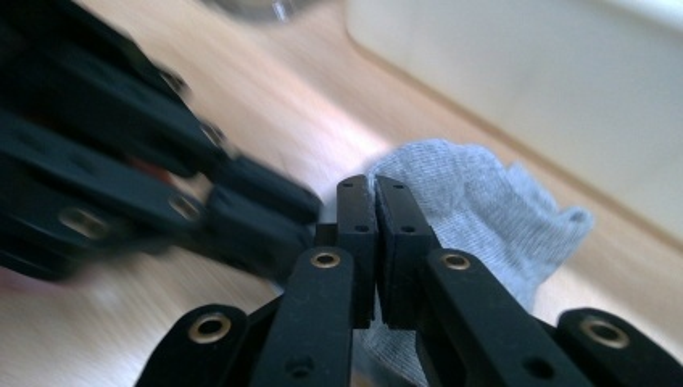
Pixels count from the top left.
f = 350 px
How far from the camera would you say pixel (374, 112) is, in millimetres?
approximately 181 millimetres
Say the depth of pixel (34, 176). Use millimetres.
approximately 81 millimetres
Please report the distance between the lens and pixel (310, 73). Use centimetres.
approximately 19.4 centimetres
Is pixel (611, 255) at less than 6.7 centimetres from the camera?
nope
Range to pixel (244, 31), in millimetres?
approximately 212 millimetres
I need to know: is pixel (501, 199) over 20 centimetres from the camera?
nope
